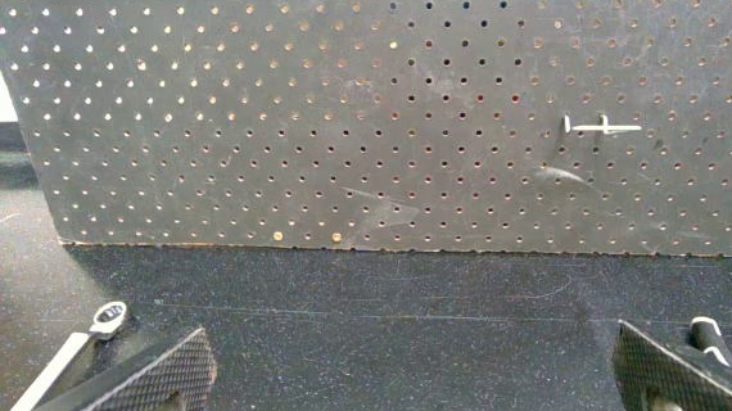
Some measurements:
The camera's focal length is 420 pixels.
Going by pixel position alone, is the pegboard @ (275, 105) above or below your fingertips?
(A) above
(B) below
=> A
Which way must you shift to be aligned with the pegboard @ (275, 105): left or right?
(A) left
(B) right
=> A
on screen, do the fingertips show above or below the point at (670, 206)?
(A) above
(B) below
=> B
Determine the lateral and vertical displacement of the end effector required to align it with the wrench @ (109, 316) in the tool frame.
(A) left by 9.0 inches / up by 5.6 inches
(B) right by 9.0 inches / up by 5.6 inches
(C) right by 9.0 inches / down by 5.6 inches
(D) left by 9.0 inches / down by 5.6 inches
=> D
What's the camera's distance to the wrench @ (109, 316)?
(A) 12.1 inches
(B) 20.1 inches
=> A
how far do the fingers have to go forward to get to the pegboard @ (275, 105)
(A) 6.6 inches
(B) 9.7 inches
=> B
